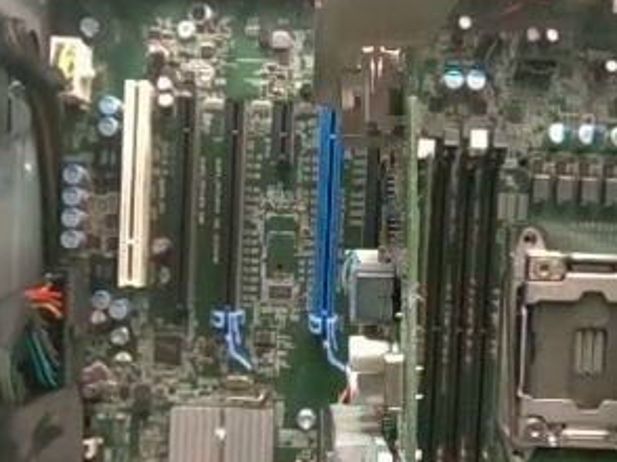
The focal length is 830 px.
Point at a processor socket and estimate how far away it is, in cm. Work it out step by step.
Pixel: (590, 324)
Edges: (585, 448), (592, 255)
Apparent size = sqrt((592 - 585)**2 + (448 - 255)**2) = 193 px
Actual size ~ 8.3 cm
Distance = focal length * actual size / apparent size = 830 * 8.3 / 193 = 35.7 cm
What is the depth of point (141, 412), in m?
0.36
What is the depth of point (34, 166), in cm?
34.5
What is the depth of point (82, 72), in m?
0.34
